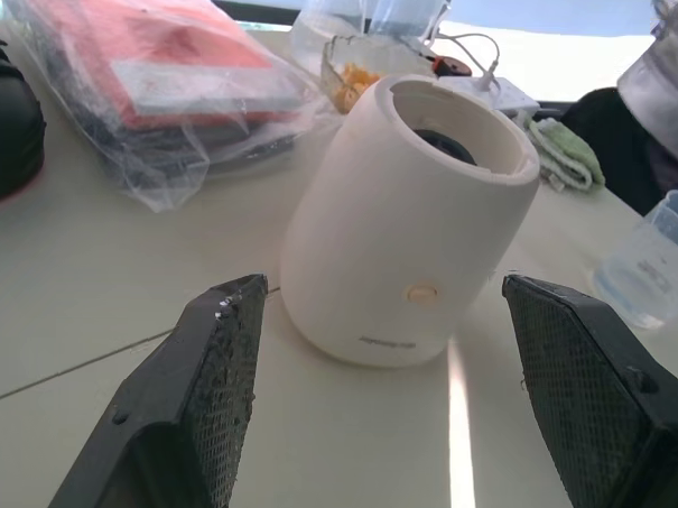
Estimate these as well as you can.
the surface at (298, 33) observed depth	562 mm
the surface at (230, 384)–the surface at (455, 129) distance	248 mm
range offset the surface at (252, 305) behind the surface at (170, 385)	32 mm
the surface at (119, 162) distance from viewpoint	325 mm
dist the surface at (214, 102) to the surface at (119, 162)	84 mm
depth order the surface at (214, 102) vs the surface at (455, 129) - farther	The surface at (214, 102)
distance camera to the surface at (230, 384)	76 mm
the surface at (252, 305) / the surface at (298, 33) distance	553 mm
